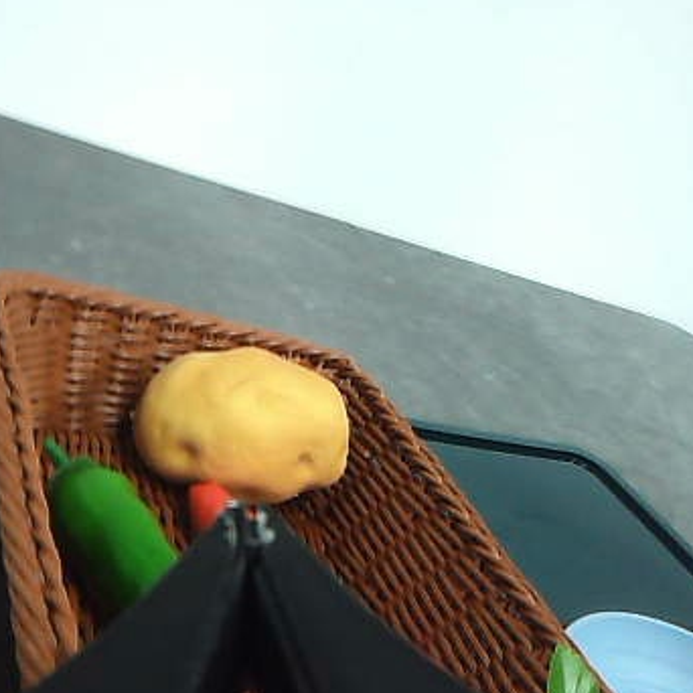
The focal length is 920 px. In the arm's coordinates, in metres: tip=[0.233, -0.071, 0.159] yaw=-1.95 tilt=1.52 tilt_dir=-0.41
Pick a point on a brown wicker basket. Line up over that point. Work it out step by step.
Brown wicker basket: pixel (67, 353)
Where the gripper would land: below the picture
Gap right in the picture ~ -0.036 m
Gap up in the picture ~ 0.256 m
Picture right, in the arm's axes = (cos(yaw), sin(yaw)) = (cos(-1.95), sin(-1.95)) = (-0.370, -0.929)
Picture up, in the arm's axes = (-sin(yaw), cos(yaw)) = (0.929, -0.370)
Move = gap right * picture right + gap up * picture up = -0.036 * (-0.370, -0.929) + 0.256 * (0.929, -0.370) = (0.251, -0.061) m
Target = tip + move = (0.233, -0.071) + (0.251, -0.061) = (0.484, -0.132) m
Length of the move = sqrt(0.251**2 + (-0.061)**2) = 0.258 m
Already lined up (within 0.02 m)? 0.258 >= 0.02, so no
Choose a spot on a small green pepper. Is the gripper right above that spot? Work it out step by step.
Small green pepper: pixel (118, 546)
Where the gripper would land: below the picture
Gap right in the picture ~ 0.003 m
Gap up in the picture ~ 0.143 m
Picture right, in the arm's axes = (cos(yaw), sin(yaw)) = (cos(-1.95), sin(-1.95)) = (-0.370, -0.929)
Picture up, in the arm's axes = (-sin(yaw), cos(yaw)) = (0.929, -0.370)
Move = gap right * picture right + gap up * picture up = 0.003 * (-0.370, -0.929) + 0.143 * (0.929, -0.370) = (0.132, -0.056) m
Target = tip + move = (0.233, -0.071) + (0.132, -0.056) = (0.365, -0.127) m
Length of the move = sqrt(0.132**2 + (-0.056)**2) = 0.143 m
Lined up (within 0.02 m)? 0.143 >= 0.02, so no
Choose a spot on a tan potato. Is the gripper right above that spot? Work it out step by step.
Tan potato: pixel (248, 420)
Where the gripper would land: below the picture
Gap right in the picture ~ 0.038 m
Gap up in the picture ~ 0.215 m
Picture right, in the arm's axes = (cos(yaw), sin(yaw)) = (cos(-1.95), sin(-1.95)) = (-0.370, -0.929)
Picture up, in the arm's axes = (-sin(yaw), cos(yaw)) = (0.929, -0.370)
Move = gap right * picture right + gap up * picture up = 0.038 * (-0.370, -0.929) + 0.215 * (0.929, -0.370) = (0.186, -0.115) m
Target = tip + move = (0.233, -0.071) + (0.186, -0.115) = (0.419, -0.186) m
Length of the move = sqrt(0.186**2 + (-0.115)**2) = 0.219 m
Lined up (within 0.02 m)? 0.219 >= 0.02, so no
